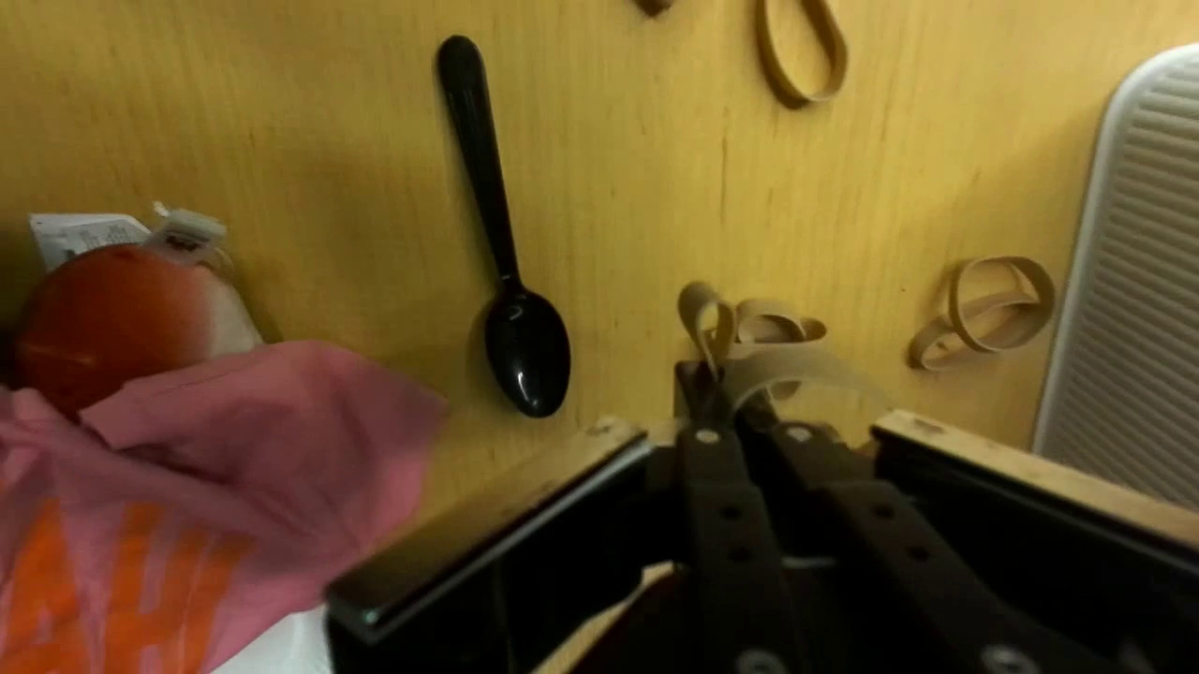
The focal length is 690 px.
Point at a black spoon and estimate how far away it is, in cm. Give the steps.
Pixel: (526, 350)
Opposite edges: (441, 45), (547, 416)
Apparent span = sqrt((547 - 441)**2 + (416 - 45)**2) = 386 px
True span ~ 15.3 cm
Distance from the camera = focal length * true span / apparent span = 690 * 15.3 / 386 = 27.3 cm
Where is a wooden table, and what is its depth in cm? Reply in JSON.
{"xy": [618, 188], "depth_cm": 27.6}
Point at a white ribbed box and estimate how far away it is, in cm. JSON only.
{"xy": [1133, 309], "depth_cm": 27.4}
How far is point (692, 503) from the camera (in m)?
0.099
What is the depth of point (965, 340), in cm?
30.1
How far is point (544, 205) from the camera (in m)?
0.278
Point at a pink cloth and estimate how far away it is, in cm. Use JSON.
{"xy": [291, 422], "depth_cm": 26.4}
